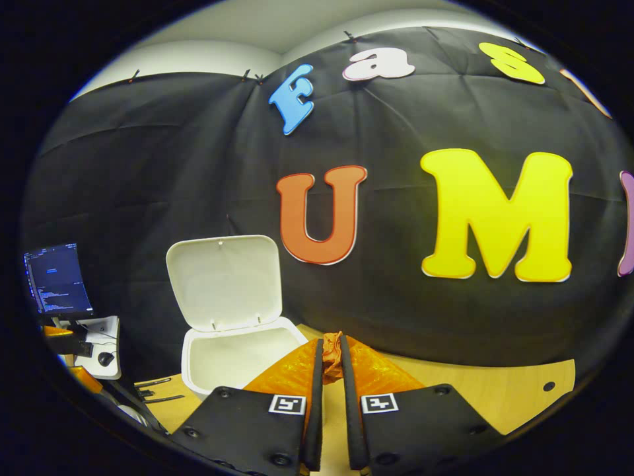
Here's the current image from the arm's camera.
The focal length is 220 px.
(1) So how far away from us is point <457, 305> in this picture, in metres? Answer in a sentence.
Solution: The distance between the lens and point <457, 305> is 0.384m.
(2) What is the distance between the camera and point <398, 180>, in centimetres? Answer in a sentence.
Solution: From the lens, point <398, 180> is about 45.4cm away.
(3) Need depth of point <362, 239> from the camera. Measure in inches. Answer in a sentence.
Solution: Point <362, 239> sits 20.8in from the camera.
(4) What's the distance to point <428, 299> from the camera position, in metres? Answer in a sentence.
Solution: The camera sees point <428, 299> at a depth of 0.432m.
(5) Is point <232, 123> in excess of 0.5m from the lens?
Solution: Yes.
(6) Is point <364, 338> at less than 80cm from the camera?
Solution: Yes.
